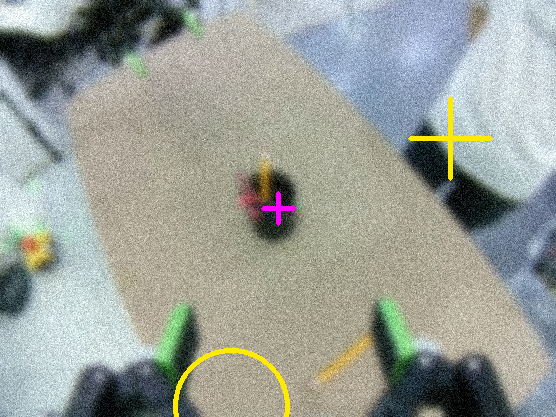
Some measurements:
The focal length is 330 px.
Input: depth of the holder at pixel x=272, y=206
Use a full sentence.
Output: From where the picture was taken, the holder at pixel x=272, y=206 is about 52cm away.
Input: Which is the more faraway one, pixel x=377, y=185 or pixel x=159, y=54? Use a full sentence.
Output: Depth comparison of pixel x=377, y=185 and pixel x=159, y=54: the farther is pixel x=159, y=54.
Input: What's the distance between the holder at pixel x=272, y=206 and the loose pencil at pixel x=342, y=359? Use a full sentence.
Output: The Euclidean distance from the holder at pixel x=272, y=206 to the loose pencil at pixel x=342, y=359 measures 27cm.
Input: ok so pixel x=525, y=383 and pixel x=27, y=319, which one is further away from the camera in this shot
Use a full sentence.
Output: Seen from the camera, of pixel x=525, y=383 and pixel x=27, y=319 the further one is pixel x=27, y=319.
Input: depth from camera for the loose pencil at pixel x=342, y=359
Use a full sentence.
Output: The loose pencil at pixel x=342, y=359 appears at a camera distance of 48cm.
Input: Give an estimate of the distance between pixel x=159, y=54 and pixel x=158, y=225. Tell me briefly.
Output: Pixel x=158, y=225 lies at a distance from pixel x=159, y=54 of about 53cm.
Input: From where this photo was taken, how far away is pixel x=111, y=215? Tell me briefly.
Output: In camera coordinates, pixel x=111, y=215 has a depth of 62cm.
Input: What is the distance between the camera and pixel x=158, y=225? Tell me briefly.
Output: Measured from the camera, pixel x=158, y=225 is 61cm away.
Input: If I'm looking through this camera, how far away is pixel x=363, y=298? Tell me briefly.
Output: Looking through the camera, pixel x=363, y=298 is about 52cm away.
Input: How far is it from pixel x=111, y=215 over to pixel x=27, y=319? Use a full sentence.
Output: A straight line from pixel x=111, y=215 to pixel x=27, y=319 would be 43cm long.
